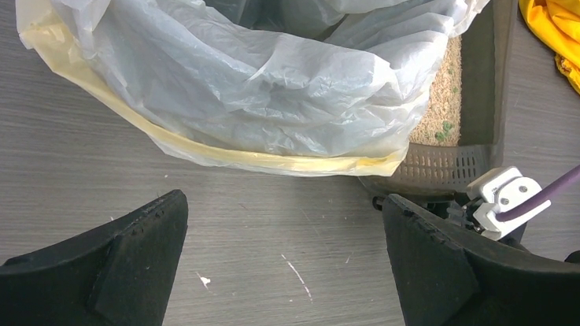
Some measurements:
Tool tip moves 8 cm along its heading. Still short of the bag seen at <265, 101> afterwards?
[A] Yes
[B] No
B
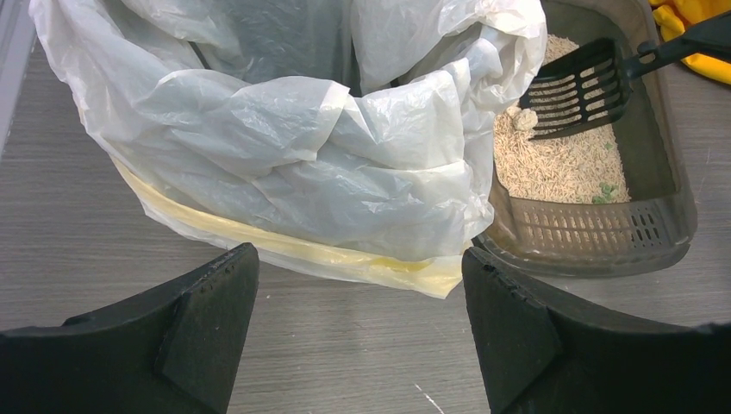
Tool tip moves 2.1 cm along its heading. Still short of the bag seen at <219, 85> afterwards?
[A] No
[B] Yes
B
